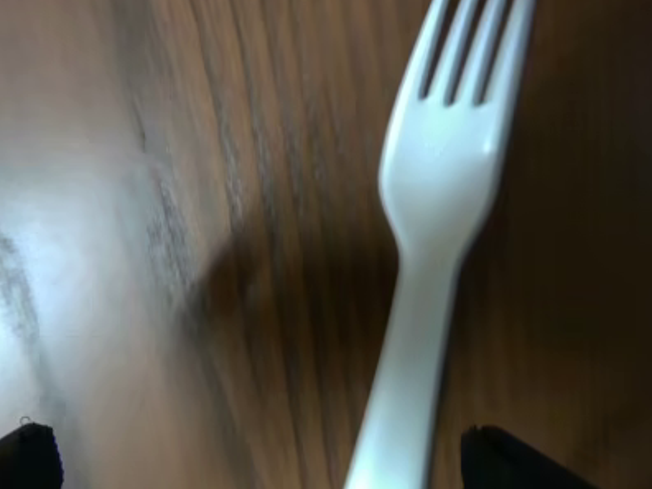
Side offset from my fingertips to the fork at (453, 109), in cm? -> 4.5 cm right or so.
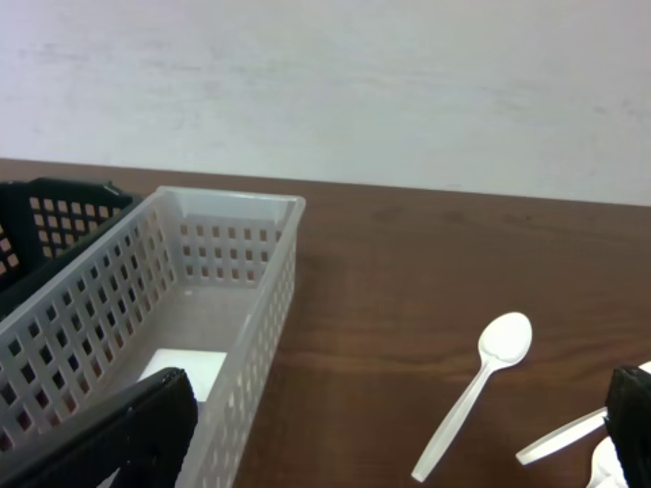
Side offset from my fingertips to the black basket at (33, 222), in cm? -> 29.6 cm left or so.
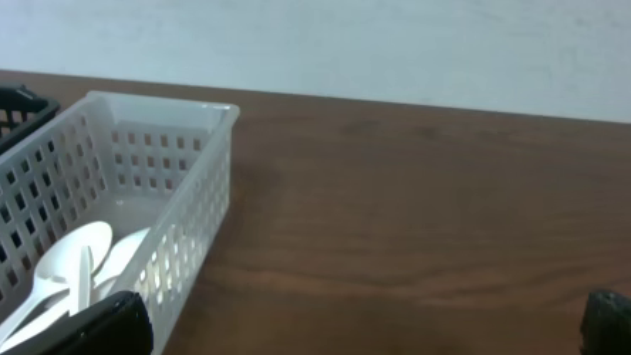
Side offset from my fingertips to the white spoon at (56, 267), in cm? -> 20.0 cm left or so.
